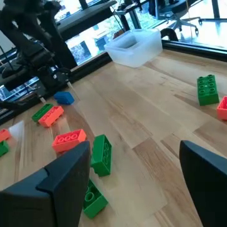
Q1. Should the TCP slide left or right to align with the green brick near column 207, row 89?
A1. Right

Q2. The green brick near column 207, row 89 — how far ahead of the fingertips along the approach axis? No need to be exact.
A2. 10 inches

